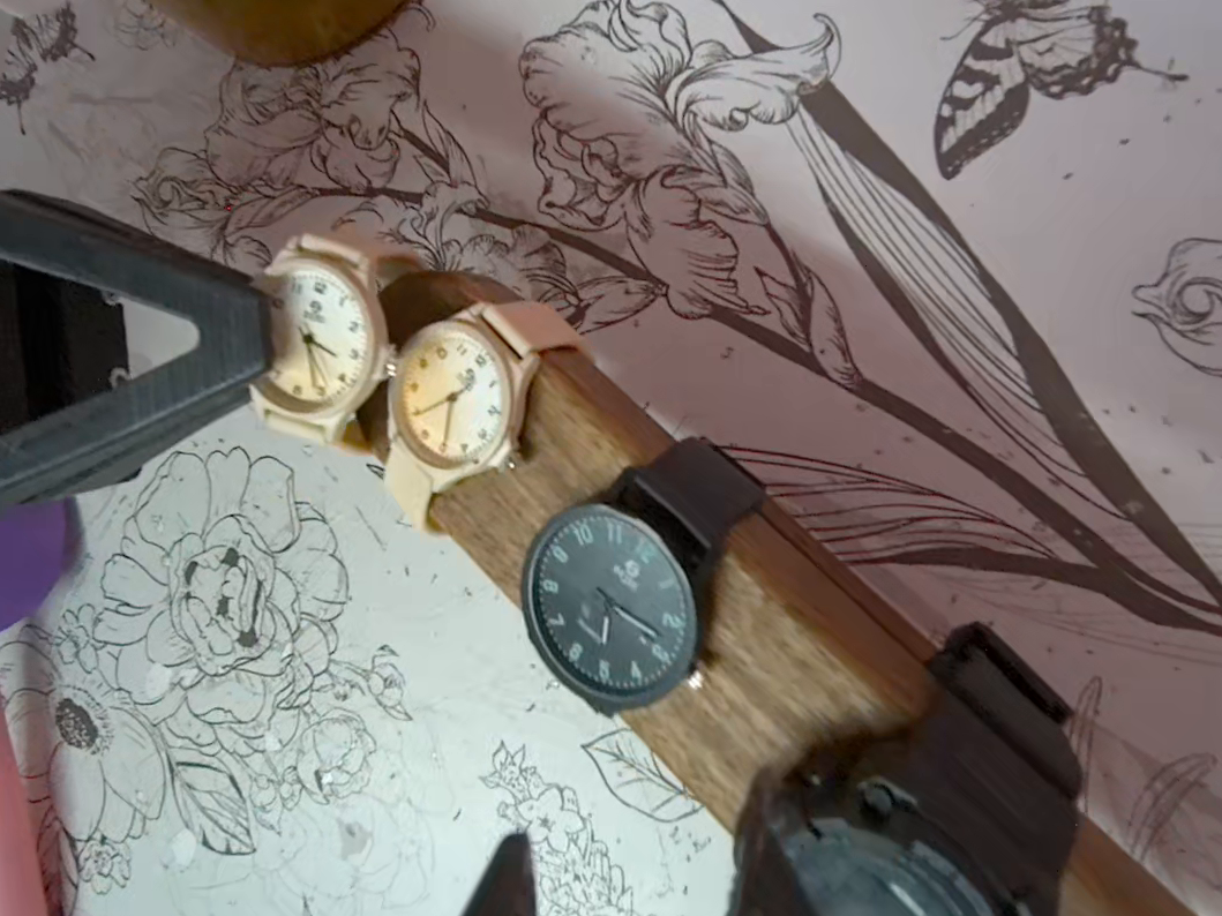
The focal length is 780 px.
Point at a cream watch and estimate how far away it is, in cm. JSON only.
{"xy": [470, 358], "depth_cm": 16.8}
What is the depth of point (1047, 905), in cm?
12.3
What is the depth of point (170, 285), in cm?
15.6
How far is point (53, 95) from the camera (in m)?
0.34
